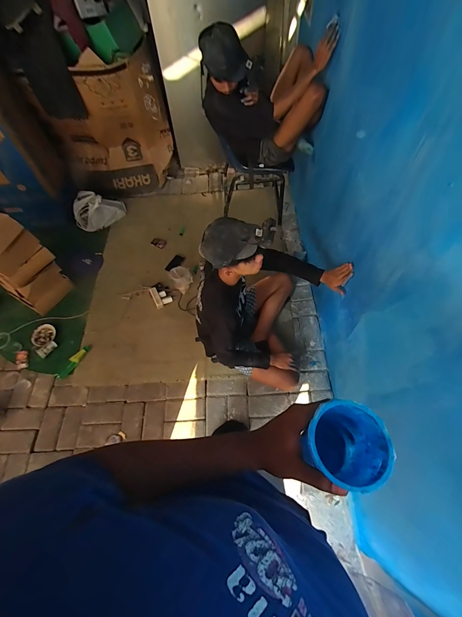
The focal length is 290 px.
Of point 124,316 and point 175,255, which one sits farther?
point 175,255

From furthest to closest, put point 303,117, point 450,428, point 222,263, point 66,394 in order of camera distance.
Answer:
point 66,394 > point 303,117 > point 222,263 > point 450,428

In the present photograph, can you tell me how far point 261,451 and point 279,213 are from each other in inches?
72.68

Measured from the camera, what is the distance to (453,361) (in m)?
0.64

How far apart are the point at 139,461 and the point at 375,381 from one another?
902 millimetres

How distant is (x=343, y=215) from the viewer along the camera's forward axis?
127.4cm

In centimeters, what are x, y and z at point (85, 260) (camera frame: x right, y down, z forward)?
(-99.9, -33.0, 196.8)

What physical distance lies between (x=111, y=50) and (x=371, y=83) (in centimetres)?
142.7

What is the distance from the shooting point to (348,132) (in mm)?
1147

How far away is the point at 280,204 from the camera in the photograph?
192.0 centimetres

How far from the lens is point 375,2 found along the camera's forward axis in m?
0.88

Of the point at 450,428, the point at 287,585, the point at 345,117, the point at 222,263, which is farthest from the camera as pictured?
the point at 345,117

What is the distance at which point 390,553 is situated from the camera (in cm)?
99.4

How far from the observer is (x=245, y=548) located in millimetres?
229

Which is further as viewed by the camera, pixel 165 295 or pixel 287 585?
pixel 165 295

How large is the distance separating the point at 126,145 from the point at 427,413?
2.40 m

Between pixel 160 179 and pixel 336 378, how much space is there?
6.608 ft

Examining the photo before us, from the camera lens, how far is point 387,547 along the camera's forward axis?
101.5 cm

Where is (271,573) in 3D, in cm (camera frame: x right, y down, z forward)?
(3.1, 20.4, 22.2)

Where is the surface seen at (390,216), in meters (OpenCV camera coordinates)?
(0.487, -0.281, 0.879)

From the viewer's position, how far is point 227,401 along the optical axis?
1.51 meters

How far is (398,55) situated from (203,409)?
1541mm

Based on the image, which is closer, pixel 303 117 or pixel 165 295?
pixel 303 117
